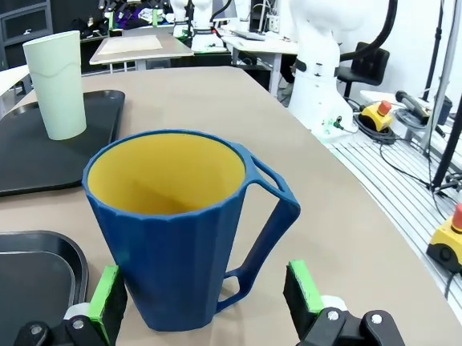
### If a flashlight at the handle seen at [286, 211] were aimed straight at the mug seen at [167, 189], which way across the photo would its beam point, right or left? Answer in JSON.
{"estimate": "left"}

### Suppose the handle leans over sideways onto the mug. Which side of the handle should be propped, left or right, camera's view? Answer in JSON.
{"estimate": "left"}

